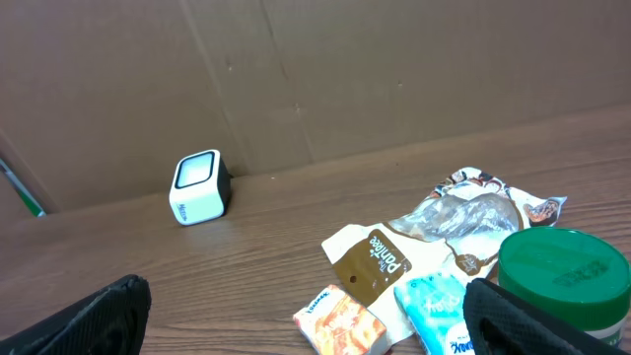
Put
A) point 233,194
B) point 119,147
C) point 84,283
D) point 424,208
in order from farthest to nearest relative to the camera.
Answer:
1. point 119,147
2. point 233,194
3. point 84,283
4. point 424,208

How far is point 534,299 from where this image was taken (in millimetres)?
181

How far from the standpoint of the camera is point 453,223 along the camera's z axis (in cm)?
34.2

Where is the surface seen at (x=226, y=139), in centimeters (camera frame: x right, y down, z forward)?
(-18.5, -7.8, 68.5)

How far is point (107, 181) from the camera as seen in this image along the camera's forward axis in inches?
32.57

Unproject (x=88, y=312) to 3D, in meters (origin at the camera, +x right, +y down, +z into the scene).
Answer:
(-0.050, 0.030, 0.070)

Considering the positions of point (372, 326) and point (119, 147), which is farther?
point (119, 147)

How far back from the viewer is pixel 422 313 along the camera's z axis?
245 mm

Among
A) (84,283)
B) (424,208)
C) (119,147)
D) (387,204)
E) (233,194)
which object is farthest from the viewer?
(119,147)

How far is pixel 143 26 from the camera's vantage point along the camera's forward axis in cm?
59.6

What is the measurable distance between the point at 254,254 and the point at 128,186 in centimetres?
55.7

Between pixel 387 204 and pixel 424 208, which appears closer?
pixel 424 208

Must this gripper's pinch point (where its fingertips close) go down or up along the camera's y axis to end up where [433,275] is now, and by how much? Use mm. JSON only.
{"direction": "down", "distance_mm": 48}

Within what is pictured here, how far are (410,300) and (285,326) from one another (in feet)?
0.42

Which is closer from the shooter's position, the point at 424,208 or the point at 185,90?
the point at 424,208

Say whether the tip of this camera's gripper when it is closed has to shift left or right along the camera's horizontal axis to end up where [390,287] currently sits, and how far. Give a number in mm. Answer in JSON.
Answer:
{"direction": "right", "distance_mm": 73}

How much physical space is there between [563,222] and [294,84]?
0.45 metres

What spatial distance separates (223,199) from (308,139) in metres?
0.20

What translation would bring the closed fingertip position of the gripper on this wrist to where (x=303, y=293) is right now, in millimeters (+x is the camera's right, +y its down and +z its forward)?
(-10, 92, 251)

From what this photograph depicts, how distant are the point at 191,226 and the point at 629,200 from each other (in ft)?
1.93

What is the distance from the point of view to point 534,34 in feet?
1.58

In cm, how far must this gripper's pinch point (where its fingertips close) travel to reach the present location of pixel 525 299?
15.8

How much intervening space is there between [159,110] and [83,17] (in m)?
0.21

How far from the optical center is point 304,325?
278mm

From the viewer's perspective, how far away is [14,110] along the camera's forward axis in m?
0.77

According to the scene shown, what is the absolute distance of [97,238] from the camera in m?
0.63

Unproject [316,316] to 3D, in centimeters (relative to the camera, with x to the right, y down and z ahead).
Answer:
(0.4, 12.3, 28.0)
